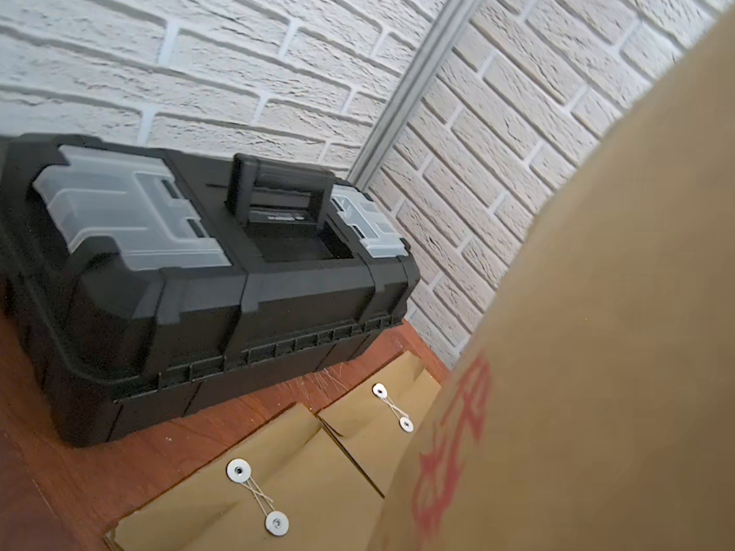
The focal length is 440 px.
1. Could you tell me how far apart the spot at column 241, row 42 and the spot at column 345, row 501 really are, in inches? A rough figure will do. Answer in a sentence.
A string stretched from the spot at column 241, row 42 to the spot at column 345, row 501 would measure 20 in.
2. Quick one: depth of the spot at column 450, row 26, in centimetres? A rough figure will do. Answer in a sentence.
The distance between the lens and the spot at column 450, row 26 is 75 cm.
